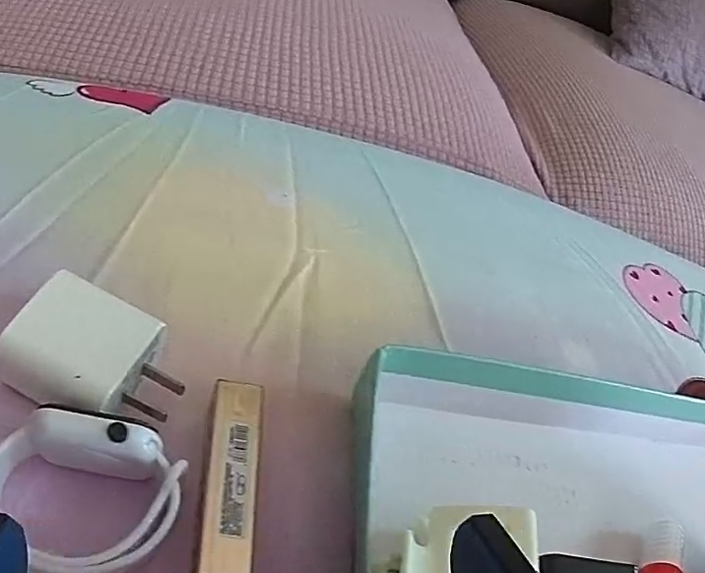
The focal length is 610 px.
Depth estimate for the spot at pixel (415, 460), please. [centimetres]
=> about 20.8 centimetres
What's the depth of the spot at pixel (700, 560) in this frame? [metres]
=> about 0.217 metres
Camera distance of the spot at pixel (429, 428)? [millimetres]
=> about 218 millimetres
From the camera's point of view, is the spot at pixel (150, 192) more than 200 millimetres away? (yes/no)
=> yes
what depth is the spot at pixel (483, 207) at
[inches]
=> about 13.2 inches
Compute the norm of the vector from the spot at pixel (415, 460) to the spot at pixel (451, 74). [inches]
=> about 15.0 inches
